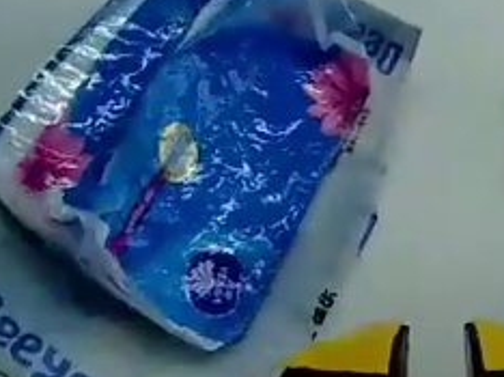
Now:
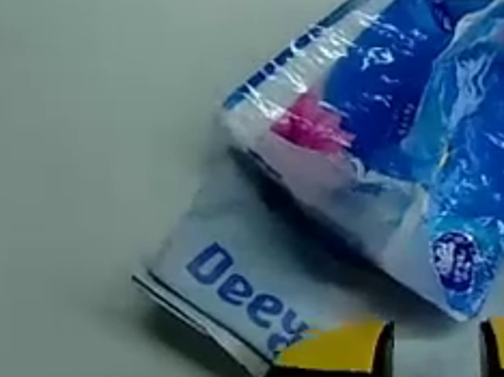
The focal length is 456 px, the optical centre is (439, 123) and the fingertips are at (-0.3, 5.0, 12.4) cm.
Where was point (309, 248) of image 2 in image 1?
[71, 282]
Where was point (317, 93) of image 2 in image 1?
[64, 119]
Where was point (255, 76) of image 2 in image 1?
[7, 113]
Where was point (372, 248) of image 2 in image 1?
[104, 282]
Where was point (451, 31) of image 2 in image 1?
[196, 21]
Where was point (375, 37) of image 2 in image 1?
[124, 45]
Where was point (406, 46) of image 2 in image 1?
[156, 47]
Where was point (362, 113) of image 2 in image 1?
[107, 130]
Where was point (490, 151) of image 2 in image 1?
[259, 148]
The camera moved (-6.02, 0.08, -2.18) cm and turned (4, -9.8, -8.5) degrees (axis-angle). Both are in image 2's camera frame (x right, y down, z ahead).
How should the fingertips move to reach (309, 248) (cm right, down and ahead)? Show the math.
In image 1: (71, 282)
Lens distortion: too large to triangulate
Estimated depth: about 13.3 cm
Right of the camera: about -4.0 cm
Down from the camera: about 3.9 cm
From the fingertips = (right, down, depth) - fingertips = (-4.0, 3.9, 13.3) - (-0.3, 5.0, 12.4) = (-3.7, -1.1, 0.9) cm
If I closed now, would that point be between the fingertips? maybe
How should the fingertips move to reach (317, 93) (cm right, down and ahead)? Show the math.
In image 1: (64, 119)
Lens distortion: too large to triangulate
Estimated depth: about 15.1 cm
Right of the camera = (x - centre x) * depth / focal length = (317 - 439) * 15.1 / 456 = -4.0 cm
Down from the camera = (y - centre y) * depth / focal length = (93 - 123) * 15.1 / 456 = -1.0 cm
From the fingertips = (right, down, depth) - fingertips = (-4.0, -1.0, 15.1) - (-0.3, 5.0, 12.4) = (-3.7, -6.0, 2.7) cm
If I closed now, would that point be between the fingertips? no
